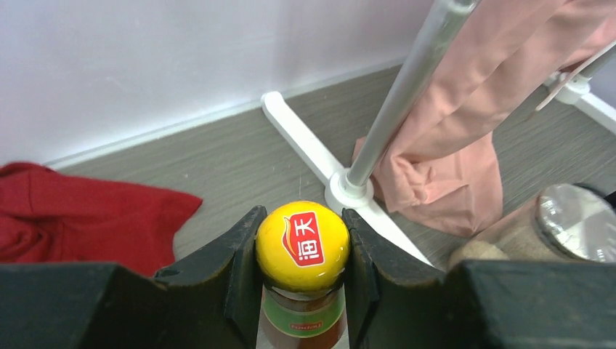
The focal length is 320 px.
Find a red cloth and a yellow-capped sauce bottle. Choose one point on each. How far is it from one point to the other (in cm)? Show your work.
Red cloth: pixel (75, 218), depth ≈ 31.7 cm
Yellow-capped sauce bottle: pixel (302, 234), depth ≈ 10.3 cm
Gap in the image plane ≈ 23.6 cm
Depth gap = 31.7 − 10.3 = 21.4 cm
Distance = √(gap in the image plane² + depth gap²) = √(23.6² + 21.4²) = 31.9 cm
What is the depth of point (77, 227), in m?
0.315
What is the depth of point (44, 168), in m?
0.351
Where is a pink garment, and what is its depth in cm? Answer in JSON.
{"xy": [522, 38], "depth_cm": 20.6}
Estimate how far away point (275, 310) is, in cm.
11.7
